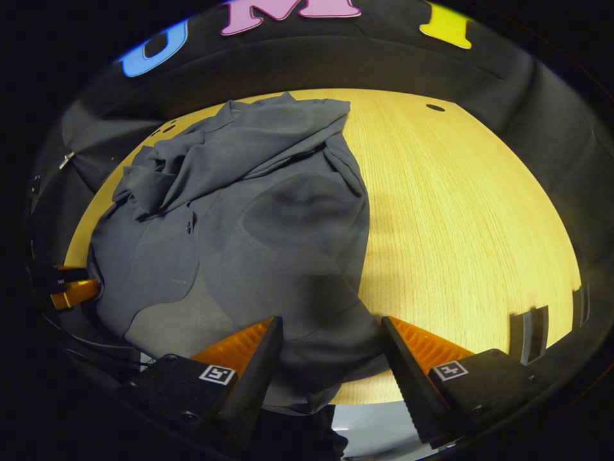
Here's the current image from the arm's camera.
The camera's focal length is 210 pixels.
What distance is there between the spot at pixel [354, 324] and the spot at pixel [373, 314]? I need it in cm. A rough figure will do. Approx. 2 cm
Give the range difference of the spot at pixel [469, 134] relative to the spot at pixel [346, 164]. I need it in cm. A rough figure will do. Approx. 6 cm
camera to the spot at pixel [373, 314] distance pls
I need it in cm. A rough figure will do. Approx. 14 cm
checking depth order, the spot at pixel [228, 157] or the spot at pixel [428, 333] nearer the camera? The spot at pixel [428, 333]
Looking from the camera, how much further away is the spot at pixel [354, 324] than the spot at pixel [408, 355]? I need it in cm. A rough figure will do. Approx. 5 cm
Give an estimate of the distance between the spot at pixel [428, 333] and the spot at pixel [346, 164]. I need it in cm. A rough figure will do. Approx. 20 cm
